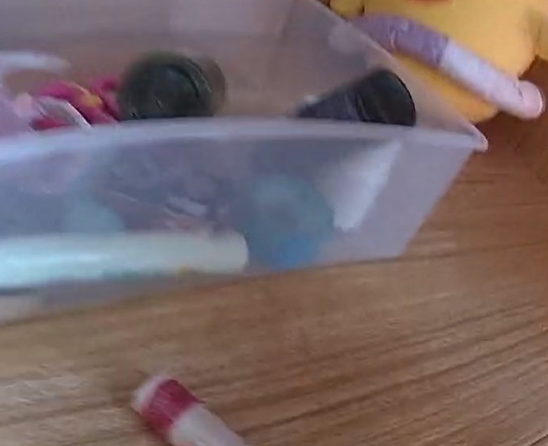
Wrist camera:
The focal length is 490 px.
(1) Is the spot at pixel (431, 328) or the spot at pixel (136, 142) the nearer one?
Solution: Looks like the spot at pixel (136, 142).
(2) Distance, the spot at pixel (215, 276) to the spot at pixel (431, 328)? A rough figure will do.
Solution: Roughly 100 mm in a straight line.
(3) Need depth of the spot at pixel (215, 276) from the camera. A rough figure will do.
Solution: Its depth is about 182 mm.
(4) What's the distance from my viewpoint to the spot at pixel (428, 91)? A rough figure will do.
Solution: It's about 212 mm away.
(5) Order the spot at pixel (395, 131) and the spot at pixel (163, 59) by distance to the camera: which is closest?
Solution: Should be the spot at pixel (395, 131).
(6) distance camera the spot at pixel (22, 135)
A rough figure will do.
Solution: Roughly 104 mm from the viewpoint.
